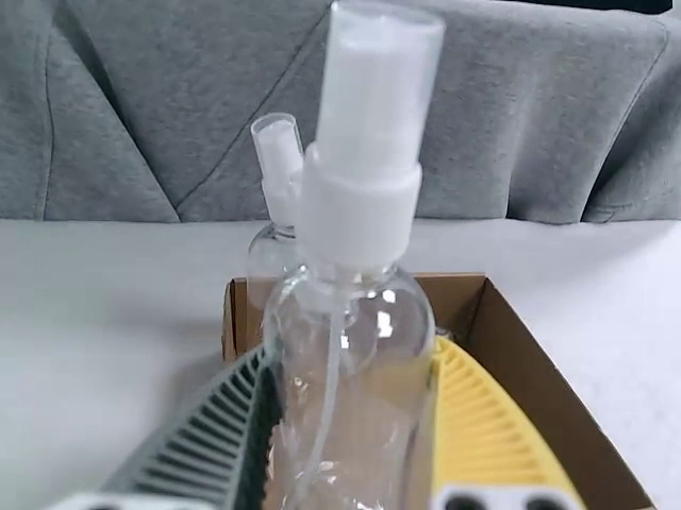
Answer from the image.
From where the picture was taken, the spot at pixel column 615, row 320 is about 35.4 cm away.
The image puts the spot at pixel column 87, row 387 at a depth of 27.6 cm.
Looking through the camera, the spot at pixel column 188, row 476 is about 8.0 cm away.
